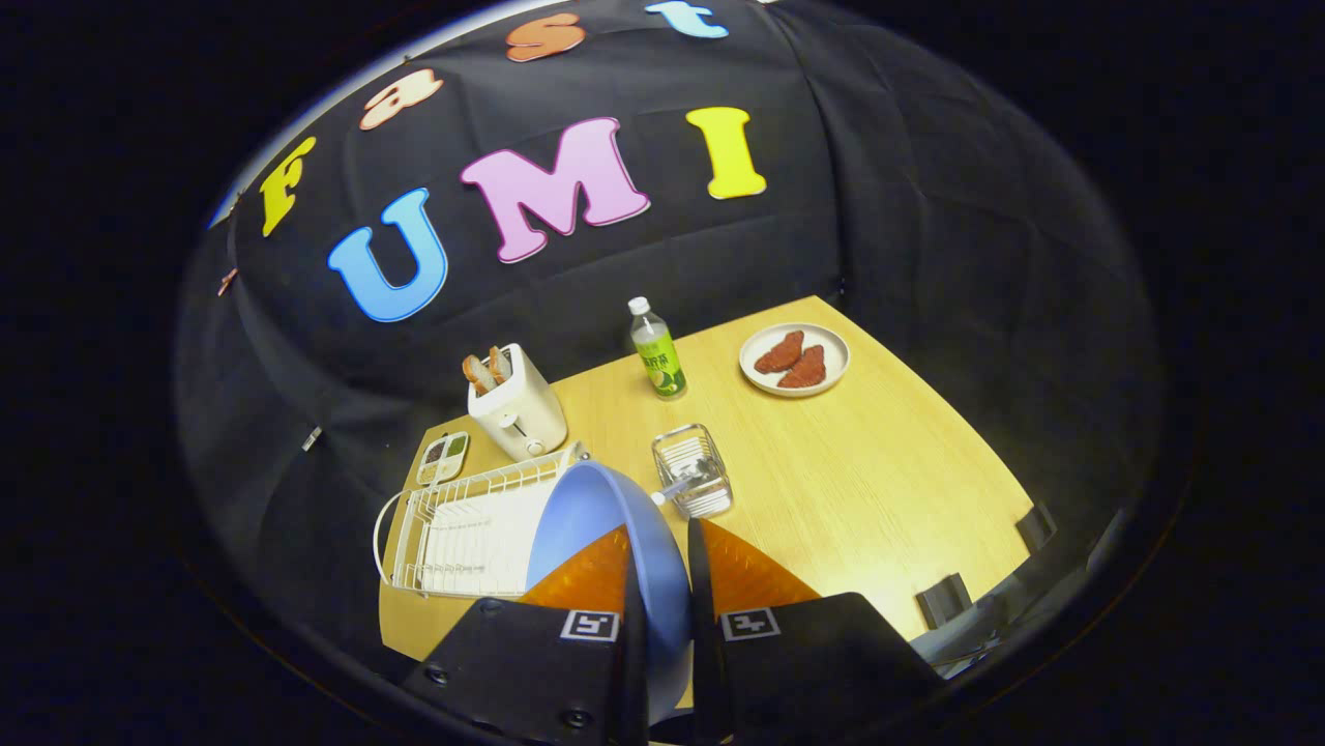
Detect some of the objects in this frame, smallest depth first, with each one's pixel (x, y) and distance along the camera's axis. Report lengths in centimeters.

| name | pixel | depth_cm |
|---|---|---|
| white wire dish rack | [473, 536] | 46.1 |
| white toaster | [523, 415] | 52.3 |
| green plastic bottle | [650, 335] | 53.0 |
| bread slice | [482, 380] | 53.1 |
| colorful letter cutout | [588, 158] | 53.7 |
| brown fried chicken | [810, 370] | 55.8 |
| white plate | [836, 351] | 58.0 |
| brown fried chicken | [783, 356] | 61.1 |
| colorful letter cutout | [758, 184] | 67.5 |

